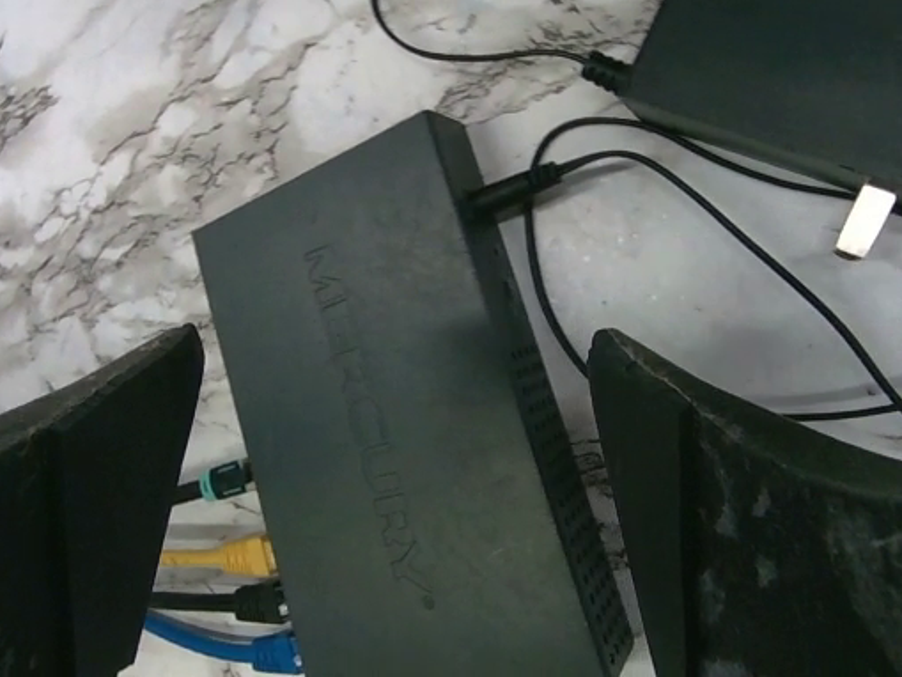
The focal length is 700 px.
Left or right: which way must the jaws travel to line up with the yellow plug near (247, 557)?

Left

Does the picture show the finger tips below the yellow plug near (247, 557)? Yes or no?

No

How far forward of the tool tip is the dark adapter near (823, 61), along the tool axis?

Approx. 4.2 centimeters

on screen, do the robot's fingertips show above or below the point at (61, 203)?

Below

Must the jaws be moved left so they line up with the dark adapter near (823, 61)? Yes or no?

No

